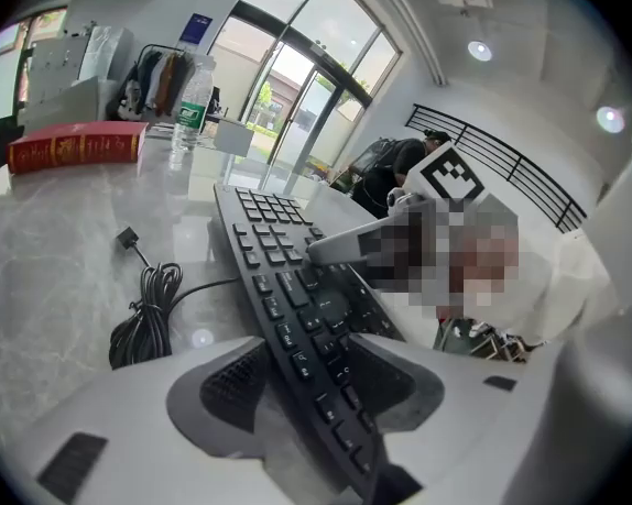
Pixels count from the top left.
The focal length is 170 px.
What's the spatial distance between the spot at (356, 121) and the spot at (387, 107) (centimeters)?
95.5 cm
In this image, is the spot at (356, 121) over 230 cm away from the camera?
yes
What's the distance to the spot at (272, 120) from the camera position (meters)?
2.767 m
